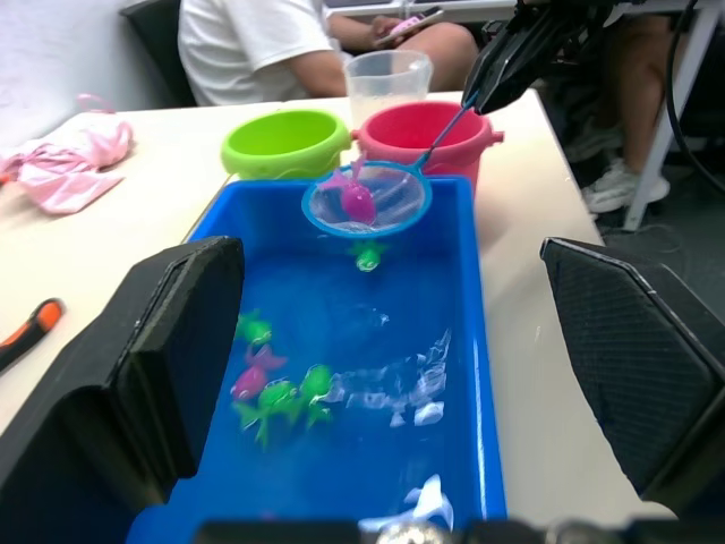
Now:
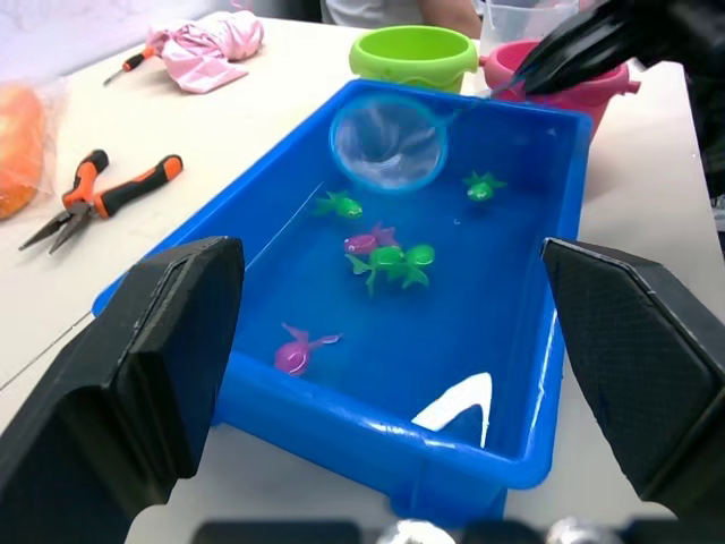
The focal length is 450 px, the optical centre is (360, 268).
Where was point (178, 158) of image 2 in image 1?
[55, 301]
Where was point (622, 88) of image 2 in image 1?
[489, 141]
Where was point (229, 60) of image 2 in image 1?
[99, 169]
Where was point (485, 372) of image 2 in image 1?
[432, 476]
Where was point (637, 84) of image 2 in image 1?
[501, 133]
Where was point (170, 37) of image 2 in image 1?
[25, 161]
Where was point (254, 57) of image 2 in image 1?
[127, 158]
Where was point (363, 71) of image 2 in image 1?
[238, 172]
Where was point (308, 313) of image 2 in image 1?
[231, 461]
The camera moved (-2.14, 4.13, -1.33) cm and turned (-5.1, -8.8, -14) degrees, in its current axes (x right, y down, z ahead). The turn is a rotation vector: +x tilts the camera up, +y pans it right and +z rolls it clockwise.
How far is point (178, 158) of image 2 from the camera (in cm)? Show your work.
Match in image 1: (55, 301)
Lens distortion: small
With the camera's turn undone = (55, 301) rotated by (5.1, 8.8, 14) degrees = (151, 199)
Parallax in y = 199 - 158 = 41 px
Pixels from centre = 199 - 268 = -69 px
Depth = (focal length * move down - pixels from centre * move ahead) / parallax = (450 * 4.13 - (-69) * (-1.33)) / 41 = (1858.5 - 91.77) / 41 = 1766.73 / 41 = 43.1 cm
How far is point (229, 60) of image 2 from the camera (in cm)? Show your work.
Match in image 1: (99, 169)
Lens distortion: small
With the camera's turn undone = (99, 169) rotated by (5.1, 8.8, 14) degrees = (212, 84)
Parallax in y = 84 - 60 = 24 px
Pixels from centre = 84 - 268 = -184 px
Depth = (focal length * move down - pixels from centre * move ahead) / parallax = (450 * 4.13 - (-184) * (-1.33)) / 24 = (1858.5 - 244.72) / 24 = 1613.78 / 24 = 67.2 cm
